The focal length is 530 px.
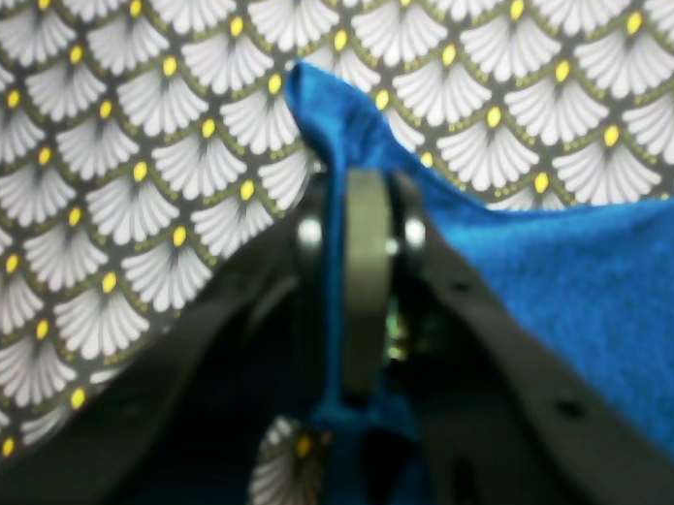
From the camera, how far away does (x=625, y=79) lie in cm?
17.4

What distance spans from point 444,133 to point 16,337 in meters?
0.17

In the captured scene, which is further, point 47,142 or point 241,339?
point 47,142

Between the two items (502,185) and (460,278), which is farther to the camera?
(502,185)

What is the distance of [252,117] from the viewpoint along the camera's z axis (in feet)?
0.62

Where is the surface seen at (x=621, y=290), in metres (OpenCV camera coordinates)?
(0.083, 0.011, 0.152)

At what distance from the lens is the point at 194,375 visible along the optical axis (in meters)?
0.07

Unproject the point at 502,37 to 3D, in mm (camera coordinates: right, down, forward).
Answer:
(58, -76, 181)

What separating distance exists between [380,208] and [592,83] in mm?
118

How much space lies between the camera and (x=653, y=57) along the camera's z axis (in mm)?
174

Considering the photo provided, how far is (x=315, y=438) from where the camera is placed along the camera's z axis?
0.568 ft

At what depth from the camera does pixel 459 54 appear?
0.599 ft

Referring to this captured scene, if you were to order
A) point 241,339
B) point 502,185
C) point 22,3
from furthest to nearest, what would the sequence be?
point 22,3 > point 502,185 > point 241,339

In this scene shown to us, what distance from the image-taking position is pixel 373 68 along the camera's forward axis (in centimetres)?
18.6

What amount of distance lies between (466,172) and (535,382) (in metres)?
0.12

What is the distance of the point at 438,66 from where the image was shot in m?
0.18

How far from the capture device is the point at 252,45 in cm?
19.2

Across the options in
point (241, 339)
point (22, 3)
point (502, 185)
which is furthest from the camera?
point (22, 3)

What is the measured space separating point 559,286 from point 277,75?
0.12 metres

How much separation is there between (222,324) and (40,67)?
0.18 meters

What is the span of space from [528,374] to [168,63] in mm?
176

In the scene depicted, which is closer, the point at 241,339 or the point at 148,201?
the point at 241,339

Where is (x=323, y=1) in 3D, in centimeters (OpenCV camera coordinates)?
(-0.5, -9.2, 19.1)
